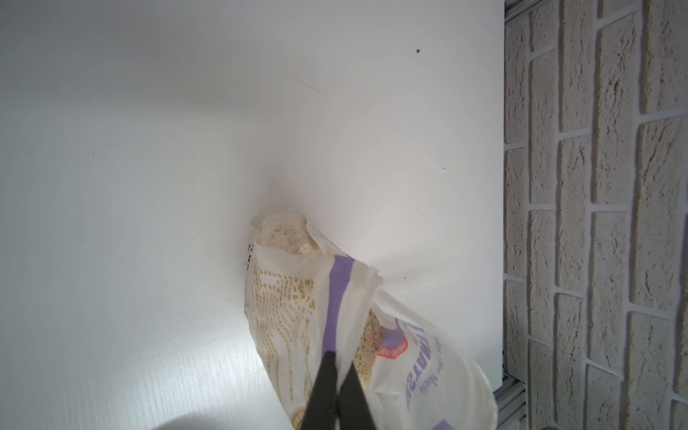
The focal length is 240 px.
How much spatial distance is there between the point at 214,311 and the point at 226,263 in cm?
4.6

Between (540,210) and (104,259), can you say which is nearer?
(104,259)

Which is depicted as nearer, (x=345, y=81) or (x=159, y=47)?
(x=159, y=47)

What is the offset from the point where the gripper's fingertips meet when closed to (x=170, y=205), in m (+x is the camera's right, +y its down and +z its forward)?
(-0.153, -0.062, 0.122)

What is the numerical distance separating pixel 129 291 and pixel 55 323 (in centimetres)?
4.9

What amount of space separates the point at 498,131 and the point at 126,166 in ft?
1.764

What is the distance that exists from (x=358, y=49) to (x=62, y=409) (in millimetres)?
432

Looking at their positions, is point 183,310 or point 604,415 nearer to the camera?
point 183,310

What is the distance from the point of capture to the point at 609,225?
0.384m

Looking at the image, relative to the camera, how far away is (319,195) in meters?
0.285

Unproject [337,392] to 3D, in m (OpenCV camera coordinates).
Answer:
(-0.001, 0.048, 0.071)

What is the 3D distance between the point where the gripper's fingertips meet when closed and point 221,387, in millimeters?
222

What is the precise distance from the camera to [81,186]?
0.190m

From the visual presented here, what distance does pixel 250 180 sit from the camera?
24.8 cm

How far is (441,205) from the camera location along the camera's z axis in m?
0.385

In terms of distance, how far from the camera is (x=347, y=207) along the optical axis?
0.996ft

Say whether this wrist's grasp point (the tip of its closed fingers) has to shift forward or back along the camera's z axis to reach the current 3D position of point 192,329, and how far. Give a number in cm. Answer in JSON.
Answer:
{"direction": "forward", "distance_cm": 13.5}

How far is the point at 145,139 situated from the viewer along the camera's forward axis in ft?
0.678

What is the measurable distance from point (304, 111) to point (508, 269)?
0.530 meters

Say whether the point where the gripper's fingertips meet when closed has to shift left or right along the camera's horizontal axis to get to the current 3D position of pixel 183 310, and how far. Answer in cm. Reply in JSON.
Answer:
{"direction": "left", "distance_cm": 14.7}

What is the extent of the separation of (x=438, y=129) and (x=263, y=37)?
0.873ft

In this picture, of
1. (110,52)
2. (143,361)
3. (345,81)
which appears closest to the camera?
(110,52)

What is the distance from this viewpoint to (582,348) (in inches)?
16.96

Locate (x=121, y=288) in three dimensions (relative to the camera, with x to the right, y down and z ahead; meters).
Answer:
(-0.185, 0.055, 0.204)

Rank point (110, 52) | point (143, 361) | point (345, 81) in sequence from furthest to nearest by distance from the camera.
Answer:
point (345, 81)
point (143, 361)
point (110, 52)

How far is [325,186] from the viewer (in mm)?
287

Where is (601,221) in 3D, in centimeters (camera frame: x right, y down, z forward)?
(42.7, 0.4, 39.1)
